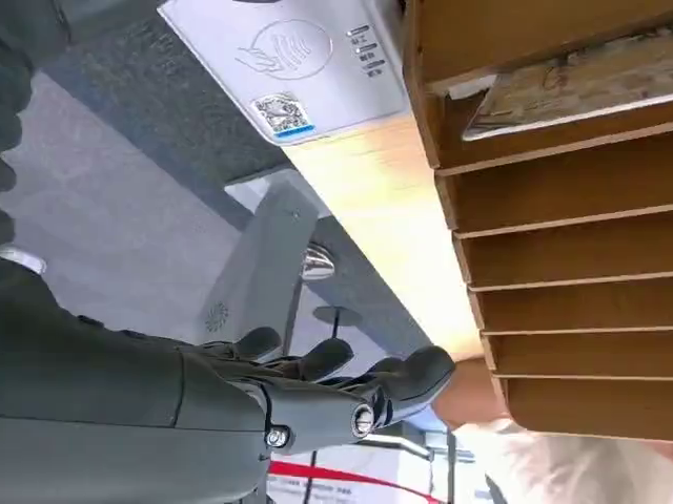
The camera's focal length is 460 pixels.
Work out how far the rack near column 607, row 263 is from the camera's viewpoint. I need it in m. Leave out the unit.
0.159
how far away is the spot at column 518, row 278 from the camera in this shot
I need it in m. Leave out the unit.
0.169
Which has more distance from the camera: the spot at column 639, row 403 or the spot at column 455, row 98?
spot at column 639, row 403
